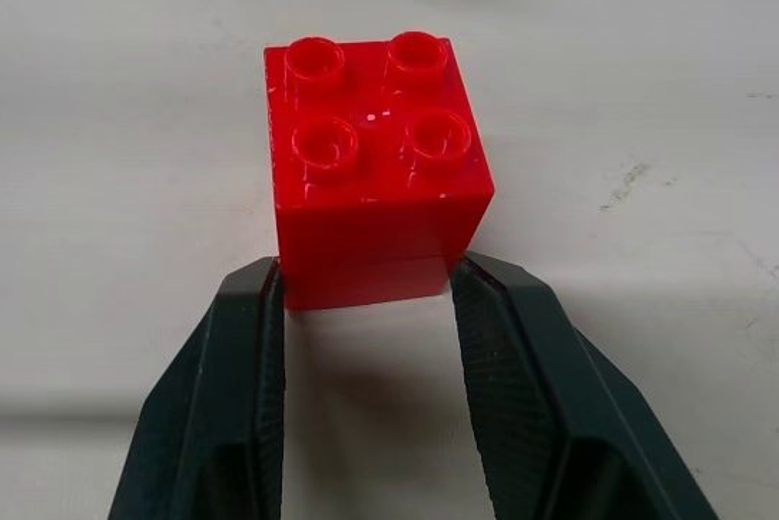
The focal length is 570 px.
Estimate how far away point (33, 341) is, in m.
0.10
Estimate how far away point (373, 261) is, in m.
0.09
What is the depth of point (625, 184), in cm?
11.9
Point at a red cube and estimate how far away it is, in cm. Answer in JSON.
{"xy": [384, 186], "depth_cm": 7.8}
